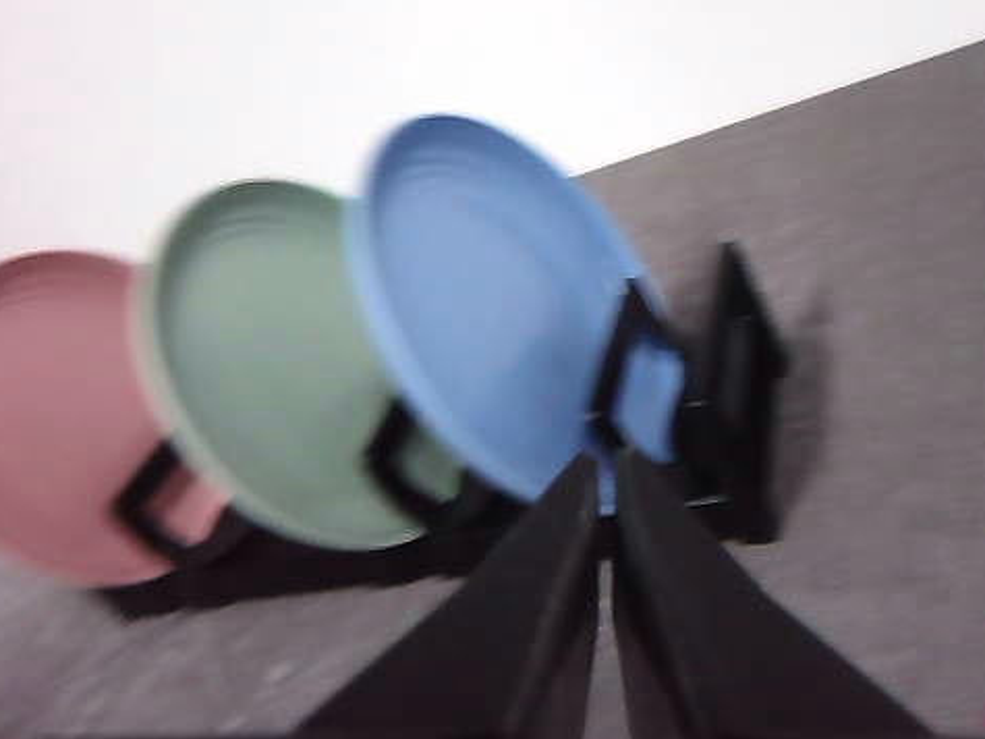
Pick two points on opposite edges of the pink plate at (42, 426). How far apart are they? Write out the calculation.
Real size ~ 18.1 cm
Opposite edges: (32, 255), (52, 574)
Size in the image = sqrt((52 - 32)**2 + (574 - 255)**2) = 320 px
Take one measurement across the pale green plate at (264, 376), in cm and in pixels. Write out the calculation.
Real size ~ 17.6 cm
Opposite edges: (215, 192), (311, 542)
Size in the image = sqrt((311 - 215)**2 + (542 - 192)**2) = 363 px
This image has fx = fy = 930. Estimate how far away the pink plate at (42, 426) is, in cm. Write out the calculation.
Depth = focal length * real size / size in the image = 930 * 18.1 / 320 = 52.6 cm
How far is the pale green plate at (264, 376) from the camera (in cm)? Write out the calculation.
Depth = focal length * real size / size in the image = 930 * 17.6 / 363 = 45.1 cm
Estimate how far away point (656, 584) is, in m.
0.087
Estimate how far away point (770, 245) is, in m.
0.581
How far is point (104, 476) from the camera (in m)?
0.528
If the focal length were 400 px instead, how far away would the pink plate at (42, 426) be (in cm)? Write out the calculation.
Depth = focal length * real size / size in the image = 400 * 18.1 / 320 = 22.6 cm
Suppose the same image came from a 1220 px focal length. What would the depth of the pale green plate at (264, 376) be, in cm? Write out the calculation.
Depth = focal length * real size / size in the image = 1220 * 17.6 / 363 = 59.2 cm
